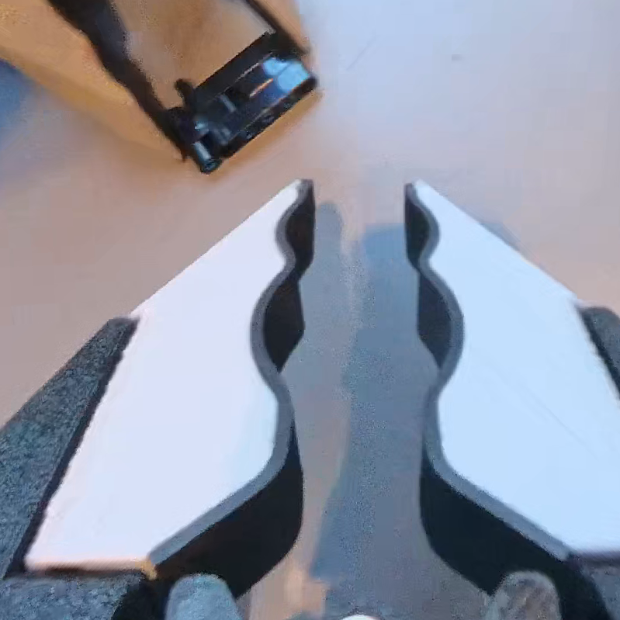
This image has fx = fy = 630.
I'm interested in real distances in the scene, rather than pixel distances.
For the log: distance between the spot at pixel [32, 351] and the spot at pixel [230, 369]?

The actual distance between the spot at pixel [32, 351] and the spot at pixel [230, 369] is close to 15.1 centimeters.

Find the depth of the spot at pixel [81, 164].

From where the picture was taken, the spot at pixel [81, 164] is about 22.0 centimeters away.

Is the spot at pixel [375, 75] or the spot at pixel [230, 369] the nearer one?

Comparing the spot at pixel [375, 75] with the spot at pixel [230, 369], the nearer to the camera is the spot at pixel [230, 369].

